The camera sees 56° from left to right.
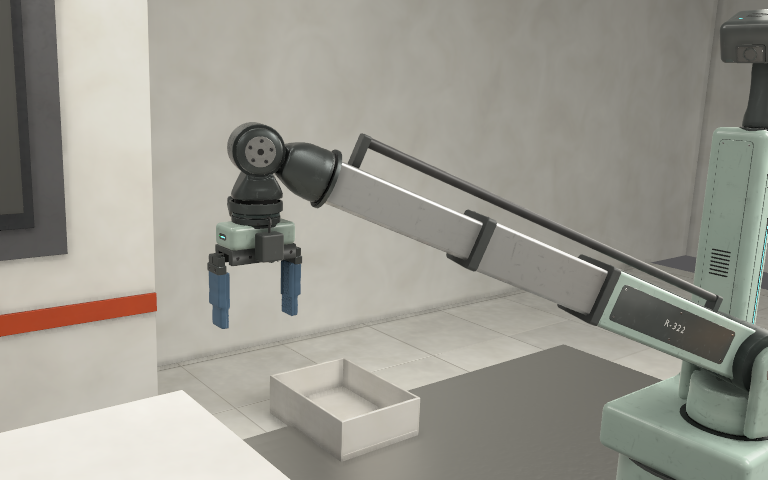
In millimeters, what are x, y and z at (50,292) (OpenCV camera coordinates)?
(-1112, 175, 2422)

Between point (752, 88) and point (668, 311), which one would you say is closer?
point (668, 311)

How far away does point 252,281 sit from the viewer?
394.4 cm

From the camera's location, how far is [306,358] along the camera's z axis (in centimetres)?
388.4

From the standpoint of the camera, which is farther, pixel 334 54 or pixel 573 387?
pixel 334 54

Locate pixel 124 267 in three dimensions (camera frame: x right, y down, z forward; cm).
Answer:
(-91.6, 9.7, 256.4)

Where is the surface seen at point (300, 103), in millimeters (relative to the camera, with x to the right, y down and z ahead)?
(-451, -738, 3925)

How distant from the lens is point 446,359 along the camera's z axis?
3950mm

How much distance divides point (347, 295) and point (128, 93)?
7.168ft

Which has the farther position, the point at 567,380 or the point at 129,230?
the point at 567,380

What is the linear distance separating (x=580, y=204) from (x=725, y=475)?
462.3 cm

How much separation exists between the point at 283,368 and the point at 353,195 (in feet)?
9.524

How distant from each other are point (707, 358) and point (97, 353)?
2067mm

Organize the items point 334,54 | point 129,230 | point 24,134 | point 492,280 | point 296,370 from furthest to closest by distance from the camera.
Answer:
point 492,280 > point 334,54 > point 296,370 > point 129,230 > point 24,134

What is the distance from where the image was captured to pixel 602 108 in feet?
18.406

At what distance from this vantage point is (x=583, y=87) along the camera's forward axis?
5417mm

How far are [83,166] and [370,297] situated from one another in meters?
2.349

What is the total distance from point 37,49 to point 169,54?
1.218 metres

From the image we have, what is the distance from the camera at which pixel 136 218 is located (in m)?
2.558

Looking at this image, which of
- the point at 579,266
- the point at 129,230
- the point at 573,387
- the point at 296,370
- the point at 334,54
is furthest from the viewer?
the point at 334,54

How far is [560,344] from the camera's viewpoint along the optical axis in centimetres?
425.8

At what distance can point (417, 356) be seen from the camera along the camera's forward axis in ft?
13.047

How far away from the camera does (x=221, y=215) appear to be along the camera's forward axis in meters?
3.755
